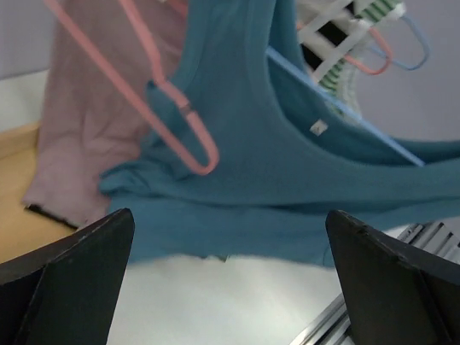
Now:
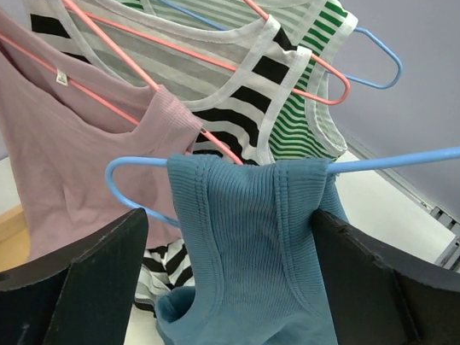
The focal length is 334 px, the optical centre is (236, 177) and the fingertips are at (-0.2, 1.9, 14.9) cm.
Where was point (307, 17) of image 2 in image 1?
out of view
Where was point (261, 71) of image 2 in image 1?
[324, 33]
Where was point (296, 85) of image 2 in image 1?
[348, 51]
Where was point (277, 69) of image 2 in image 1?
[336, 35]
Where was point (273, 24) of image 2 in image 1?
out of view
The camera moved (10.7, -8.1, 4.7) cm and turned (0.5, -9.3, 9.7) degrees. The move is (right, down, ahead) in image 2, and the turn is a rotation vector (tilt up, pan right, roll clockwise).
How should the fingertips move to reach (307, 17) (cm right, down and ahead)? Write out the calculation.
In image 1: out of view, so can't triangulate
Depth: about 31.4 cm
Right of the camera: about 6.7 cm
Down from the camera: about -15.2 cm
Offset = (right, down, depth) - fingertips = (6.7, -15.2, 31.4) - (-0.2, 1.9, 14.9) = (6.9, -17.1, 16.5) cm
Between the fingers? no
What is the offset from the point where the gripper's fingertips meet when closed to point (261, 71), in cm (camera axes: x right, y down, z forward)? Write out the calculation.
In image 1: (324, 33)
Lens distortion: small
Corrected for the turn = (324, 33) rotated by (-0.5, 9.3, -9.7) degrees = (357, 11)
Parallax in x = 357 - 261 = 96 px
Pixels from centre = 357 - 236 = 121 px
Depth = (focal length * move right - pixels from centre * move ahead) / parallax = (334 * 10.7 - 121 * 4.7) / 96 = (3573.8 - 568.7) / 96 = 3005.1 / 96 = 31.3 cm
Right of the camera = (x - centre x) * depth / focal length = (261 - 236) * 31.3 / 334 = 2.3 cm
Down from the camera = (y - centre y) * depth / focal length = (71 - 177) * 31.3 / 334 = -9.9 cm
Offset = (right, down, depth) - fingertips = (2.3, -9.9, 31.3) - (-0.2, 1.9, 14.9) = (2.5, -11.8, 16.4) cm
Between the fingers? no
